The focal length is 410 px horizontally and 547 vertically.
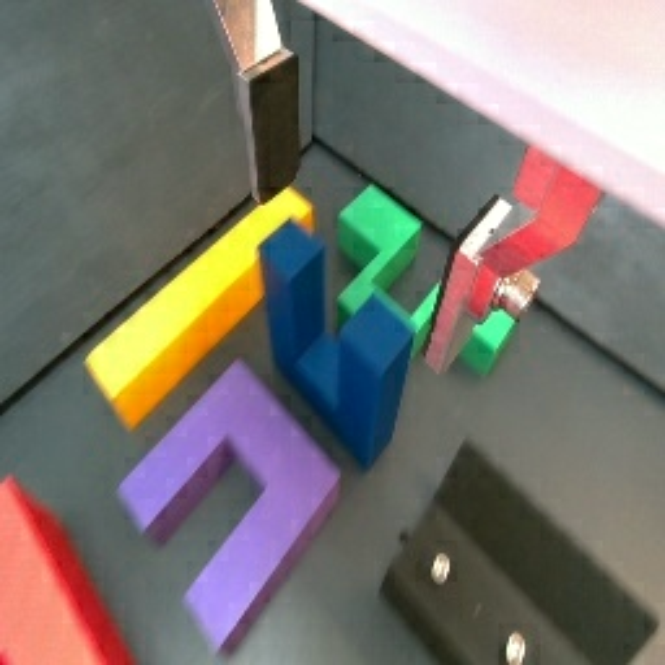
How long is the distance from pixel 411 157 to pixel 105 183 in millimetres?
282

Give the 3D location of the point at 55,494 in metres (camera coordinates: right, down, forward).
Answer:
(-0.188, 0.084, 0.282)

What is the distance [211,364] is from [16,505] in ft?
0.47

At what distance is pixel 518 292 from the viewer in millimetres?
112

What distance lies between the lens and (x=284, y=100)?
163mm

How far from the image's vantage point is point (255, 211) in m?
0.36

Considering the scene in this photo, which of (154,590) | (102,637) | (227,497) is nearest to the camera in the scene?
(102,637)

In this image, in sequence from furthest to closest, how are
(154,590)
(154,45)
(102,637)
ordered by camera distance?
(154,45), (154,590), (102,637)

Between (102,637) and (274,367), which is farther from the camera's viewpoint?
(274,367)

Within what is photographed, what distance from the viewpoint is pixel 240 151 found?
1.333ft

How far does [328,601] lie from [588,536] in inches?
6.97

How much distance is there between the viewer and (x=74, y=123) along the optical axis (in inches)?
12.82

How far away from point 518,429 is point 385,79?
287 millimetres

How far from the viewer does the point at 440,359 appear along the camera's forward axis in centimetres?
13.7

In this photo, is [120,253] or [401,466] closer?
[401,466]

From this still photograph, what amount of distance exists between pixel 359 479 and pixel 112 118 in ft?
0.99

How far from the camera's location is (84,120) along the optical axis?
33.0 cm

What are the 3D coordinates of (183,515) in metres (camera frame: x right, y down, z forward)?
(-0.095, 0.090, 0.271)

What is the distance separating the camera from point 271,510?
9.76 inches

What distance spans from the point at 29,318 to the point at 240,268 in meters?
0.17

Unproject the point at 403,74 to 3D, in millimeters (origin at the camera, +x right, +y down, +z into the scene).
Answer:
(80, -197, 406)

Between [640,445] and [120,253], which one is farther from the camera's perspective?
[120,253]

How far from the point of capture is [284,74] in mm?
156
